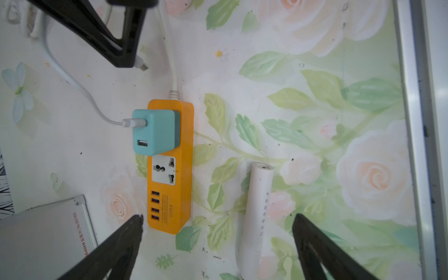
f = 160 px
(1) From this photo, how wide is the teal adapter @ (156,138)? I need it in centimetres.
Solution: 4.7 cm
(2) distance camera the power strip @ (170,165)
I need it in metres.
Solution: 0.197 m
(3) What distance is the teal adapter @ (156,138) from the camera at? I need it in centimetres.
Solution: 14.8 cm
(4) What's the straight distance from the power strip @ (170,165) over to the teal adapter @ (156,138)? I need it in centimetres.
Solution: 6.0 cm
